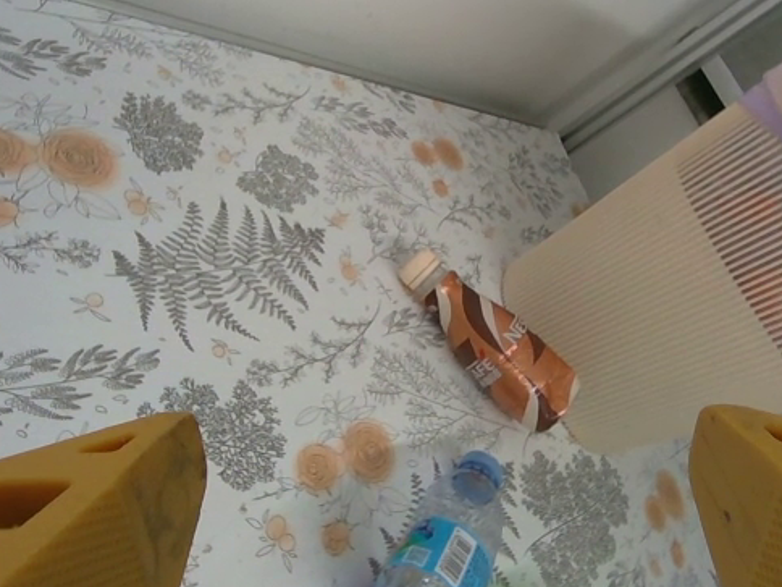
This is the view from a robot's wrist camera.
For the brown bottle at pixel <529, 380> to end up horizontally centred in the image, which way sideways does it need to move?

left

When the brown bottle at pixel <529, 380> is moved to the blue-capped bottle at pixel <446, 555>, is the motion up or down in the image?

down

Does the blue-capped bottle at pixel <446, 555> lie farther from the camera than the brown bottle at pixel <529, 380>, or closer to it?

closer

